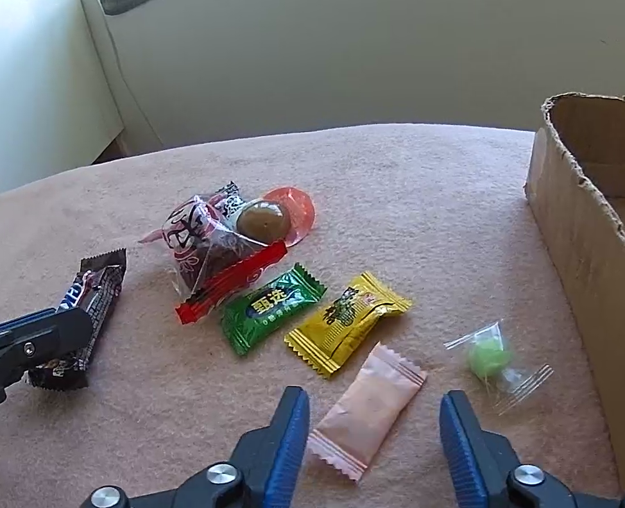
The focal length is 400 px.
[request] Give the depth of pixel (274, 494) relative to the camera. Answer in cm. Digits only.
[reply] 7.1
[request] Where along the depth axis is the yellow packet @ (347, 320), counting from the camera? Answer in cm. Digits only.
[reply] 14.9
[request] What's the straight distance from the green packet @ (271, 310) over to the cardboard box @ (580, 228)? Answer in cm. Digits only.
[reply] 12.6
[request] How far is pixel (156, 335) away from the pale pink sachet @ (368, 414)? Answer in cm. Digits only.
[reply] 10.5
[request] Can you tell how far the orange lid @ (302, 211) is from the camera? Answer in cm. Digits only.
[reply] 20.1
[request] dist the yellow packet @ (347, 320) to the orange lid @ (302, 211)? Answer in cm. Digits only.
[reply] 7.2
[request] How far is the green packet @ (271, 310) beyond the green candy @ (488, 358) as seen from the camera? Answer in cm. Digits only.
[reply] 4.3
[request] depth of the pale pink sachet @ (368, 414)
Answer in cm. Digits only.
[reply] 12.7
